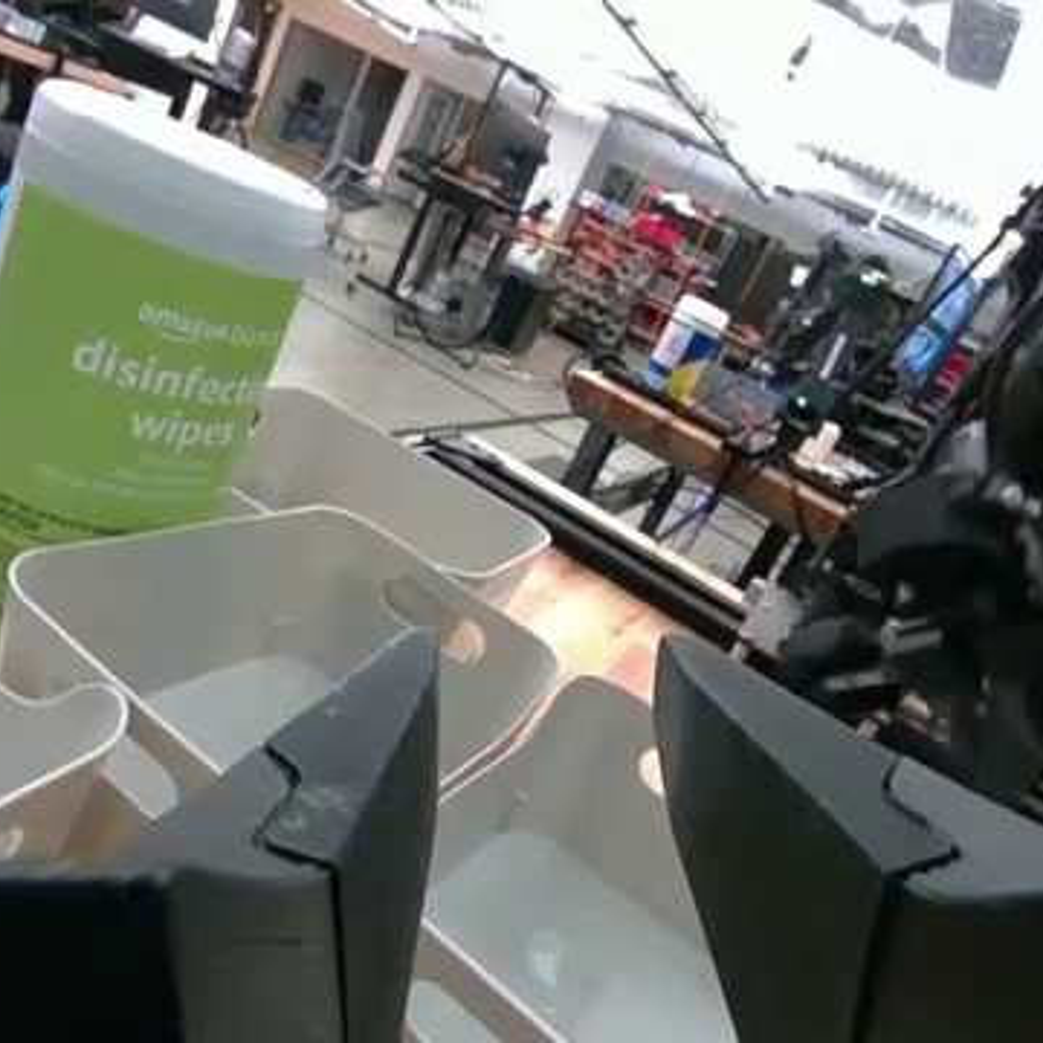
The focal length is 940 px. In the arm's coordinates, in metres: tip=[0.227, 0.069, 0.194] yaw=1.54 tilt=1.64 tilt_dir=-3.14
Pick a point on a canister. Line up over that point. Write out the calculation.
Canister: at (131, 366)
Spot straight below the gripper: below the picture
Offset right in the picture ≈ -0.119 m
Offset up in the picture ≈ 0.214 m
Picture right, in the arm's axes = (cos(yaw), sin(yaw)) = (cos(1.54), sin(1.54)) = (0.031, 1.000)
Picture up, in the arm's axes = (-sin(yaw), cos(yaw)) = (-1.000, 0.031)
Move = offset right × picture right + offset up × picture up = -0.119 × (0.031, 1.000) + 0.214 × (-1.000, 0.031) = (-0.218, -0.112) m
Target = tip + move = (0.227, 0.069) + (-0.218, -0.112) = (0.009, -0.043) m
Distance to move = √((-0.218)² + (-0.112)²) = 0.245 m
Lined up before the move (within 0.02 m)? 0.245 ≥ 0.02, so no
